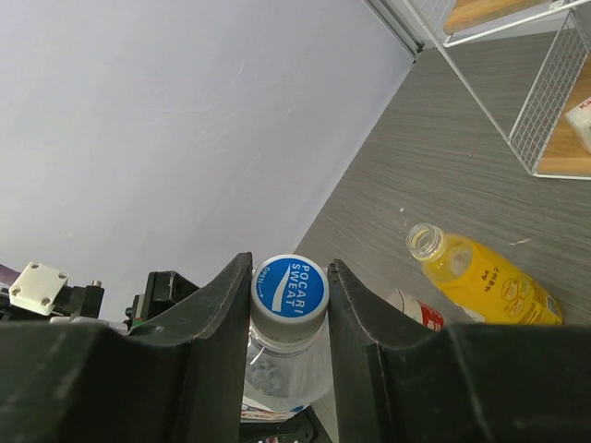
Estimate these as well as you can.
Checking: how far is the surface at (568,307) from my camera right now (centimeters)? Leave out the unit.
37.5
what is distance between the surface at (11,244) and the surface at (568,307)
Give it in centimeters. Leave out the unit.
85.3
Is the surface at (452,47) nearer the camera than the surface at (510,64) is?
no
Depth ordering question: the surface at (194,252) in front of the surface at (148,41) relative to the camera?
no
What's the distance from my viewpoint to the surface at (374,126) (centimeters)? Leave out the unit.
80.1
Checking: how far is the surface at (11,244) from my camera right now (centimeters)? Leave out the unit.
65.2
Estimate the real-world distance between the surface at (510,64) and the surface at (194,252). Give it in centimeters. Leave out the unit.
69.4
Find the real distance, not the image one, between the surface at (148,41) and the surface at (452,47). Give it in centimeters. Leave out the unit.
58.0
